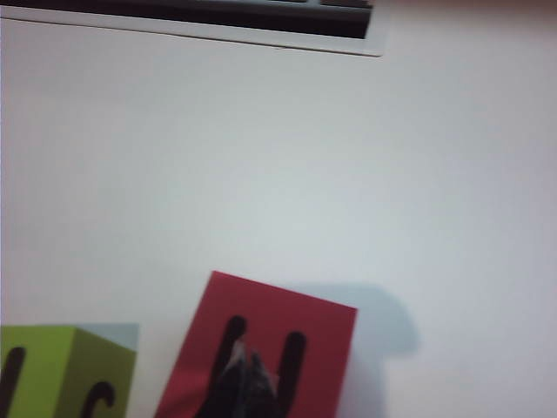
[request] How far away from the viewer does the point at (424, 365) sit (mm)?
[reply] Approx. 158 mm.
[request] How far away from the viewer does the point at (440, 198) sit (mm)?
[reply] Approx. 195 mm.
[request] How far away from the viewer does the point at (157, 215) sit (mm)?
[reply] Approx. 206 mm.
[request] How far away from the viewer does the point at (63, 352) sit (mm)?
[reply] Approx. 126 mm.
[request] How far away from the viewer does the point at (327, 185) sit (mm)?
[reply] Approx. 205 mm.
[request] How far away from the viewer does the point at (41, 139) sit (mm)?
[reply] Approx. 241 mm.
